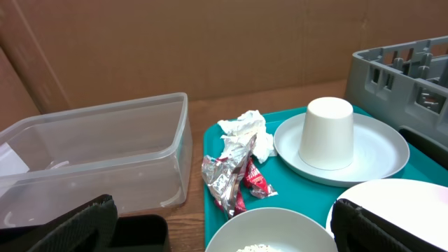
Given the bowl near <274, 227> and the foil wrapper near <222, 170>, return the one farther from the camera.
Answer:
the foil wrapper
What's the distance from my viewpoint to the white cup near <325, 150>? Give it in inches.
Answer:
~12 in
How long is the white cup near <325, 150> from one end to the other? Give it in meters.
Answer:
~0.10 m
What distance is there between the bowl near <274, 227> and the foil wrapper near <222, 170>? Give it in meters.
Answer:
~0.09 m
